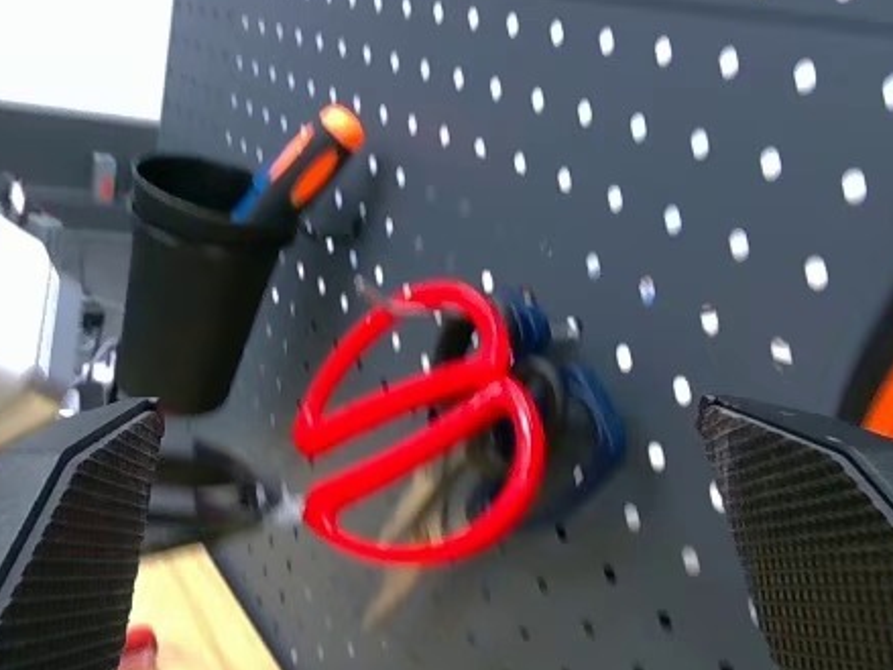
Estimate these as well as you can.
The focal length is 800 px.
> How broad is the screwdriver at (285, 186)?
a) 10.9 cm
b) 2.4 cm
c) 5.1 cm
b
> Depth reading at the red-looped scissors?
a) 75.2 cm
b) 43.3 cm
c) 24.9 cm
c
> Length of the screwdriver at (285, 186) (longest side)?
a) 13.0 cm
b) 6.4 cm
b
